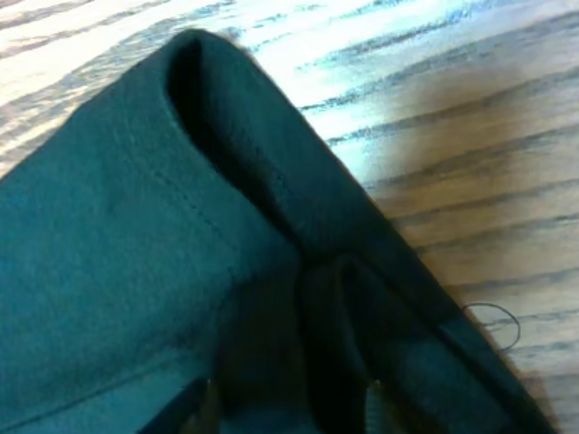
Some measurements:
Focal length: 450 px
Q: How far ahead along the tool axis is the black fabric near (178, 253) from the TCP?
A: Around 2.9 cm forward.
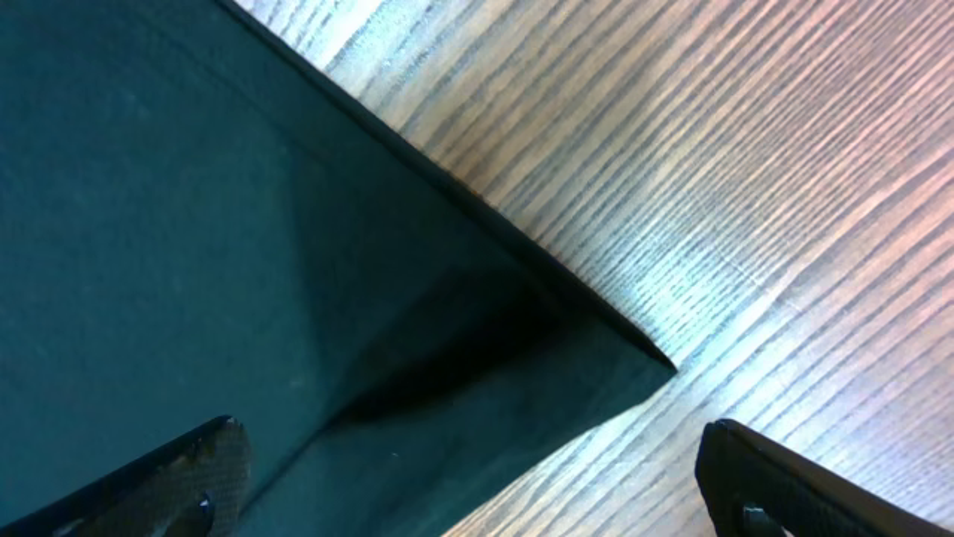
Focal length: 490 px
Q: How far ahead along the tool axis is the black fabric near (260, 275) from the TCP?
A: Around 7.7 cm forward.
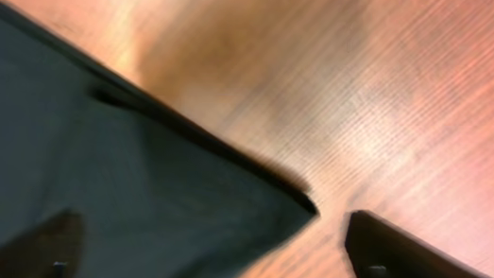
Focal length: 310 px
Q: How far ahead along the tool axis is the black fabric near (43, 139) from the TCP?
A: Around 8.7 cm forward.
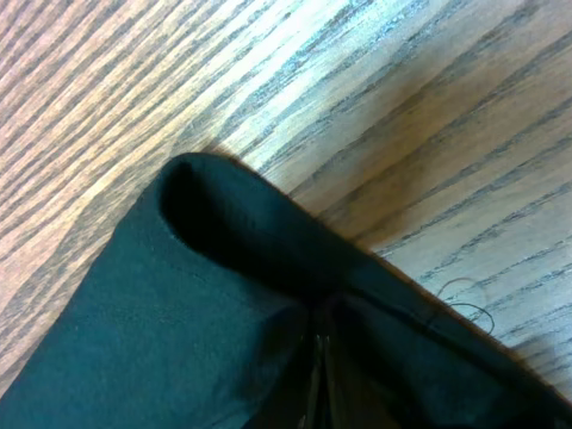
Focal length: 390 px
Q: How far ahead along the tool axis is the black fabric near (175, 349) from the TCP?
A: Around 2.8 cm forward.
